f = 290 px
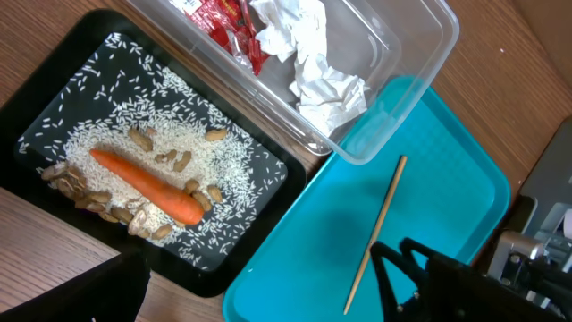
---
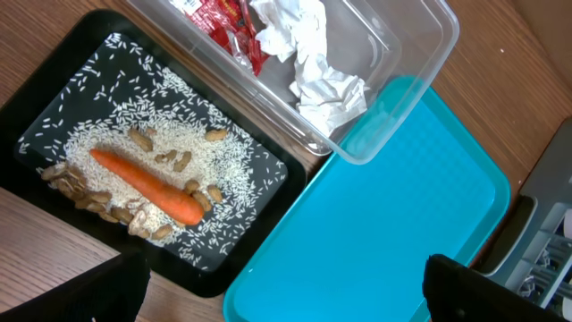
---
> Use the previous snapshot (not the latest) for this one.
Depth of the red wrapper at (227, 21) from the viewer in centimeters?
The red wrapper at (227, 21) is at a depth of 30.5 cm.
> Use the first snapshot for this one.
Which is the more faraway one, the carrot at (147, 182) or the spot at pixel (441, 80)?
Comparing the carrot at (147, 182) with the spot at pixel (441, 80), the object at greater depth is the spot at pixel (441, 80).
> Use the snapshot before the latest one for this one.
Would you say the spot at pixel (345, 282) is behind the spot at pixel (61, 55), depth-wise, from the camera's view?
yes
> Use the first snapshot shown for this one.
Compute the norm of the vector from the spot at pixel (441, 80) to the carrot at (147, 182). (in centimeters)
A straight line from the spot at pixel (441, 80) to the carrot at (147, 182) would be 41.3 cm long.
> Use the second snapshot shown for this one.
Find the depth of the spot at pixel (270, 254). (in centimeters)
The estimated depth of the spot at pixel (270, 254) from the camera is 37.6 cm.
